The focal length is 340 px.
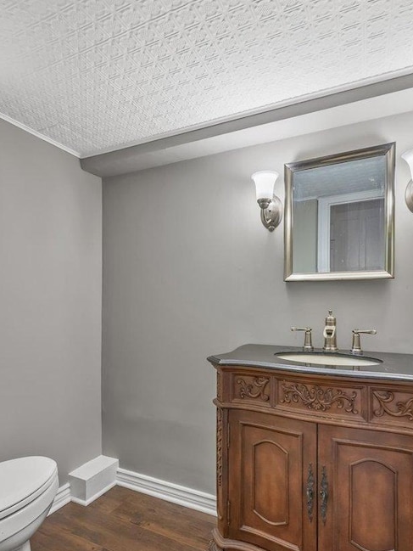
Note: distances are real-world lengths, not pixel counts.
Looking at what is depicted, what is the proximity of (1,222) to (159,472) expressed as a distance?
1.66 metres

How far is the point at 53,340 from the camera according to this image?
189cm

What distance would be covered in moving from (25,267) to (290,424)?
146 centimetres

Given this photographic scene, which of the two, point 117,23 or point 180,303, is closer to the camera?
point 117,23

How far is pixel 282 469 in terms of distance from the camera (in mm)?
1194

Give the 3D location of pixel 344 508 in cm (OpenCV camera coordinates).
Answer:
(45, 77, 109)

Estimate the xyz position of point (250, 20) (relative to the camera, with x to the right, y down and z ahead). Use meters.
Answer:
(0.14, -0.81, 1.14)

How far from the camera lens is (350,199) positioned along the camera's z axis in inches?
64.2

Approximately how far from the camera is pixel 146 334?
2.12 m

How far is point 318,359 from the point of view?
4.98ft

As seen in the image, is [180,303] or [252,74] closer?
[252,74]

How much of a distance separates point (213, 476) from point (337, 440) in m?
1.04

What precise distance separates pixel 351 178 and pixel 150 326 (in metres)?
1.37

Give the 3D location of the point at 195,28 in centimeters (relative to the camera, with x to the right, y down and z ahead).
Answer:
(-4, -80, 116)

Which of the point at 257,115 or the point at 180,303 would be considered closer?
the point at 257,115

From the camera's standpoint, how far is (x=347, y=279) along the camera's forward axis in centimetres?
160

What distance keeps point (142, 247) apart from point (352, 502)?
167 centimetres

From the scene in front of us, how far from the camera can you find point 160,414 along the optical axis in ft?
6.70

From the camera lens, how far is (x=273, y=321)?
1771 millimetres

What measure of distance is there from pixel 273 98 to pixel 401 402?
4.30 ft

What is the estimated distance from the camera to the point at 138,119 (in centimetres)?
172

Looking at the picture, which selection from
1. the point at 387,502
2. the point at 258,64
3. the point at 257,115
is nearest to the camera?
the point at 387,502

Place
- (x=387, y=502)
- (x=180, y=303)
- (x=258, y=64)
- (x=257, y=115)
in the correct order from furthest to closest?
(x=180, y=303) > (x=257, y=115) > (x=258, y=64) > (x=387, y=502)
